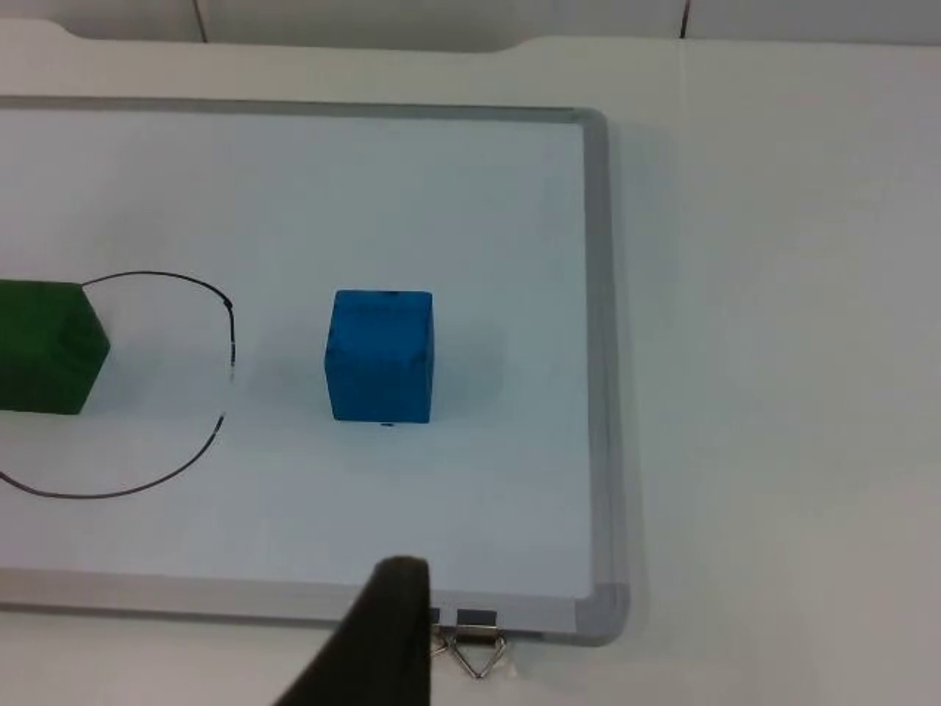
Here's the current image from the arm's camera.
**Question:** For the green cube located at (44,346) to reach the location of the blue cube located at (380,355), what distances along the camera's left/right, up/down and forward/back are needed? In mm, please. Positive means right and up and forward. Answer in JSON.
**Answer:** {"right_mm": 166, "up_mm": -5, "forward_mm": -19}

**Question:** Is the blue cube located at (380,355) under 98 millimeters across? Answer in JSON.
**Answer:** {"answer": true}

